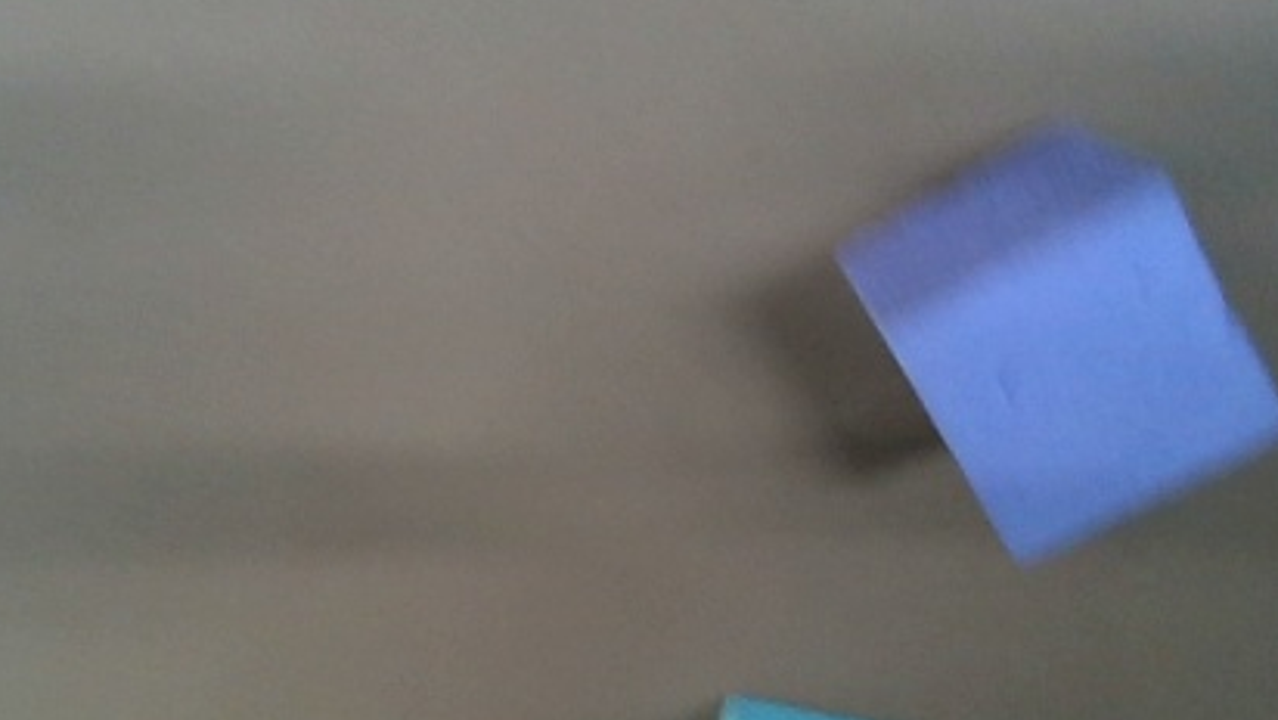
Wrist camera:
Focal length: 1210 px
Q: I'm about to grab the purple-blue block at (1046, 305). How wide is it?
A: around 0.055 metres
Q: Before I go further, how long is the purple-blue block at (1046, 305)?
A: around 0.082 metres
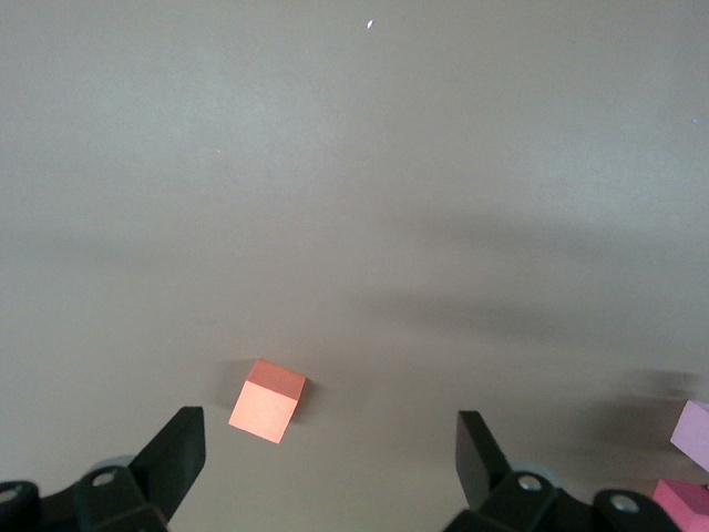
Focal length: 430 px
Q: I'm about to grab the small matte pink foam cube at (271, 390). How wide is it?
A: around 0.062 metres
